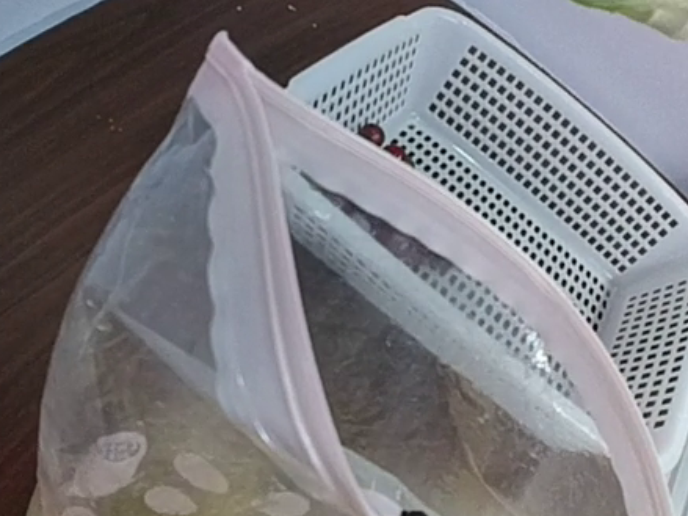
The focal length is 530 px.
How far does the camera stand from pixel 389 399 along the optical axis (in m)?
0.336

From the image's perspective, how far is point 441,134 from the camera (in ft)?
1.587

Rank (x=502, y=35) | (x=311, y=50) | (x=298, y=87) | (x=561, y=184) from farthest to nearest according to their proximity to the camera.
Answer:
(x=502, y=35) → (x=311, y=50) → (x=561, y=184) → (x=298, y=87)

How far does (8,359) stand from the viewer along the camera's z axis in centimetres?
29.1

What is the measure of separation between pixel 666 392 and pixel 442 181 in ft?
0.859

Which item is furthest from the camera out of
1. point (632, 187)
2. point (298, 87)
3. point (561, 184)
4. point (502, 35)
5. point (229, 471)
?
point (502, 35)

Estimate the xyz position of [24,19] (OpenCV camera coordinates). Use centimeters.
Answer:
(-31.7, -22.9, 41.7)

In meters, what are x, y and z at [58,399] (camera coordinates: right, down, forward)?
(-0.171, 0.083, 0.277)

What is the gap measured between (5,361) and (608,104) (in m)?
0.741

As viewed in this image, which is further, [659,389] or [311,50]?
[311,50]

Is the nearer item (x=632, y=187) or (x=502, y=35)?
(x=632, y=187)

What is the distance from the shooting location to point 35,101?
0.384 metres

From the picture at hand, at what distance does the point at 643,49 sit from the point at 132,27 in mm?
604

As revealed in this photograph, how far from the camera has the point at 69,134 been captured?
380 millimetres

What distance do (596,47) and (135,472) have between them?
0.692 metres

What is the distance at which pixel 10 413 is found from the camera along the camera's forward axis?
277 millimetres

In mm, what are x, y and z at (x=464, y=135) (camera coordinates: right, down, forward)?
(112, -115, 477)

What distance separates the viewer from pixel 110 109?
0.402m

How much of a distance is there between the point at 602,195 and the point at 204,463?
391mm

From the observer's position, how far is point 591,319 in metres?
0.436

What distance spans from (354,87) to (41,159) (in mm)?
249

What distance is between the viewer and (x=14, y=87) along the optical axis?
38.4cm

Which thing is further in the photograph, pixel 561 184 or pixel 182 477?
pixel 561 184
